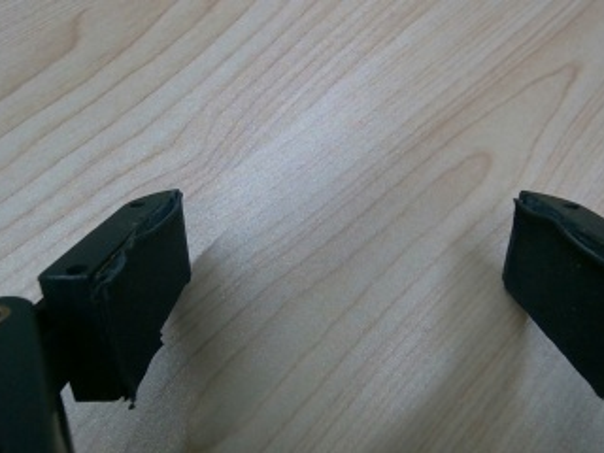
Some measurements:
Under 0.06 m from the camera, pixel (489,372)? Write 1 for yes and 0 for no. 0
Does pixel (280,265) fall at a range of less than 0.05 m from the camera? Write 1 for yes and 0 for no. 0
How far does the camera sit from pixel (289,278)? No need to be exact. 0.10 m
Range to pixel (2,87)? No need to be exact. 0.13 m
